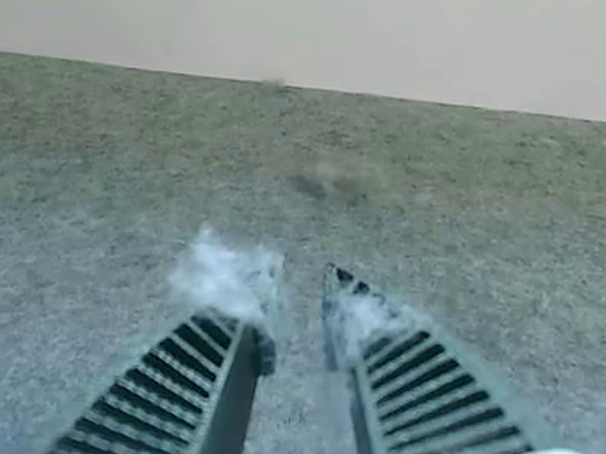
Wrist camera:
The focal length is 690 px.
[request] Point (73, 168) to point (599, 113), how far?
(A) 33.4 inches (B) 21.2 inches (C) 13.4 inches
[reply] (C)
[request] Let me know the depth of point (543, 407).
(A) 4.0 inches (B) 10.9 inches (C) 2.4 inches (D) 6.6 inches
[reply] (B)
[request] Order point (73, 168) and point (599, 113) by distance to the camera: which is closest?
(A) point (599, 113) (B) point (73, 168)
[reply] (B)
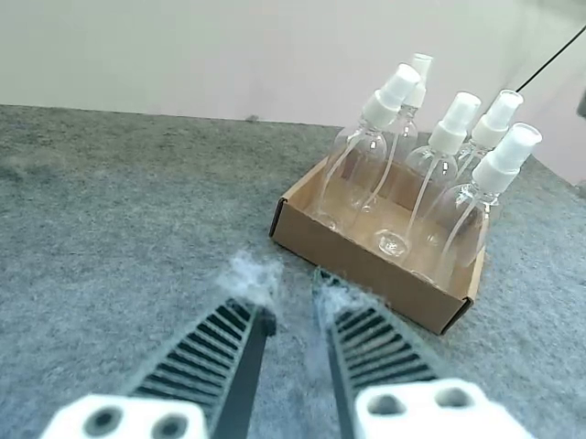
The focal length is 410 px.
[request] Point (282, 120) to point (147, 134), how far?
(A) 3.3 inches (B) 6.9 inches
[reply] (B)
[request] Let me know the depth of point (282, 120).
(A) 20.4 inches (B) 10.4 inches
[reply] (A)
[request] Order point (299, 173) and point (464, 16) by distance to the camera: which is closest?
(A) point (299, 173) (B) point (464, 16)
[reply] (A)
